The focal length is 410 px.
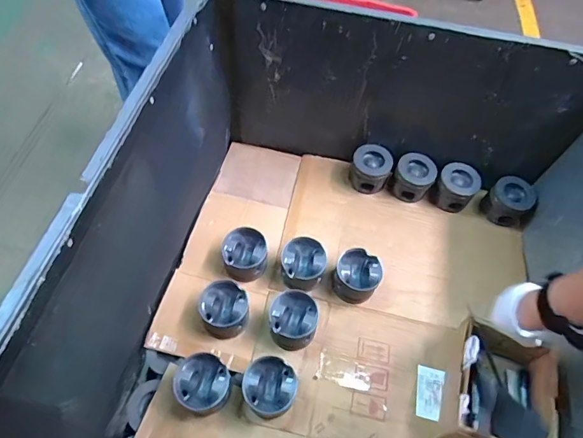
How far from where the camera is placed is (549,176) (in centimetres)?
86.4

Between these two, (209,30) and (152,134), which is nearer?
(209,30)

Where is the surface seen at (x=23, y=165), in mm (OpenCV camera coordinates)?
(-826, -164, 1268)

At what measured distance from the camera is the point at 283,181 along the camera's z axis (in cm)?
96.0

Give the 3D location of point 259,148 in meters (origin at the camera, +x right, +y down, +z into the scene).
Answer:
(-0.079, -0.174, 1.008)

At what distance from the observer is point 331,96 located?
853mm

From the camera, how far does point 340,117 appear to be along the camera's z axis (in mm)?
890

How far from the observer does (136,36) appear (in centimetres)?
75.2

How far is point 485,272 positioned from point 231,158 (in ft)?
2.080

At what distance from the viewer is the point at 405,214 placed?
0.936m

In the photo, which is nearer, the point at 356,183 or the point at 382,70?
the point at 382,70

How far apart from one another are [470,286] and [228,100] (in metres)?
0.633

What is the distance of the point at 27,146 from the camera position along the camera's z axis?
4.181ft

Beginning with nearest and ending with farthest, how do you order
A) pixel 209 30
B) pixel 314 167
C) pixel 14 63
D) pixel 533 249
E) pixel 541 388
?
pixel 541 388
pixel 209 30
pixel 533 249
pixel 314 167
pixel 14 63

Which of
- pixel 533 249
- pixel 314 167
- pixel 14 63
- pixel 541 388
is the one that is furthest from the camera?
pixel 14 63

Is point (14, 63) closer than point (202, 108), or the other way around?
point (202, 108)

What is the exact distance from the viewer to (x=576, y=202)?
763mm

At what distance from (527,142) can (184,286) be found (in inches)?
29.83

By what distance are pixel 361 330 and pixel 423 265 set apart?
8.04 inches

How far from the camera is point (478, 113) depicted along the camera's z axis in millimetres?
816

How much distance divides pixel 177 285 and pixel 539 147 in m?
0.788

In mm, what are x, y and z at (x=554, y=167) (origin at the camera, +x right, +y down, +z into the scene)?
(549, -108, 859)

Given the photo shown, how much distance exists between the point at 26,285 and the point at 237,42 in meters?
0.562
